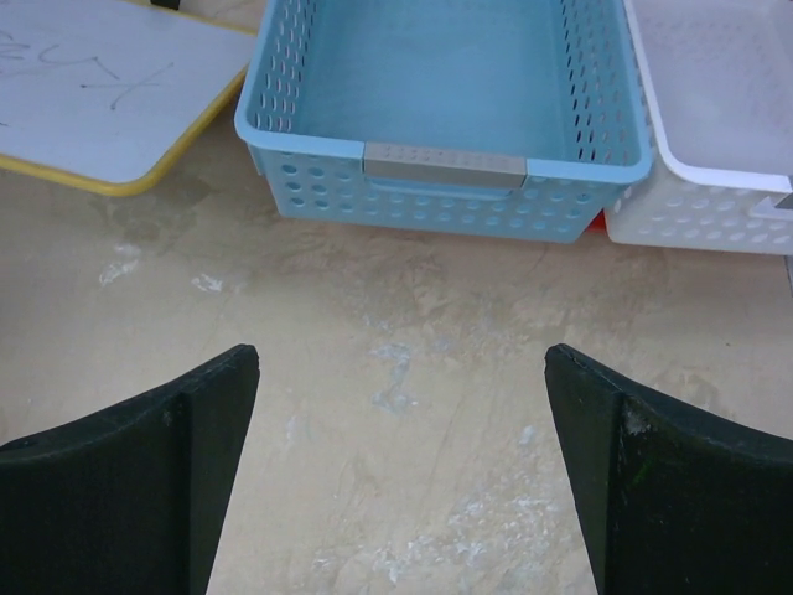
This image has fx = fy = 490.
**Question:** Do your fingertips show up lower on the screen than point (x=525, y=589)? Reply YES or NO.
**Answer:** NO

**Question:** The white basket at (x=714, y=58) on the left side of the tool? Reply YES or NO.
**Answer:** NO

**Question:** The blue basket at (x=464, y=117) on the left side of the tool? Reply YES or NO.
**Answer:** NO

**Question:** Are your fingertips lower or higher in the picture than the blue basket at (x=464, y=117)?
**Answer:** lower

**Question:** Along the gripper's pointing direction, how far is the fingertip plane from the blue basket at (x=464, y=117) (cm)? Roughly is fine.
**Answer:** 28 centimetres

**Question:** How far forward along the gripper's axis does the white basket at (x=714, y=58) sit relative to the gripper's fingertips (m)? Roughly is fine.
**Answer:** 0.34 metres

